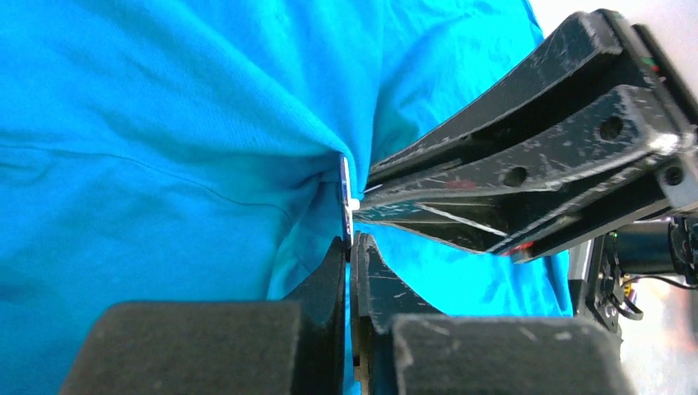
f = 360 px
> Compute the depth of the point at [117, 20] in camera coordinates. I need it in centimetres. Just the number.
12.8
> Compute the depth of the point at [341, 34] in camera coordinates. I need it in centimetres. Just the number.
18.5
> Depth to the point at [547, 294], please. I need it in centimetres. Just the number.
31.7
> Say the depth of the point at [43, 32]. I need it in centimetres. Just the number.
11.8
> What depth does the camera see the point at [320, 95] at in centimetres? Just the number.
17.6
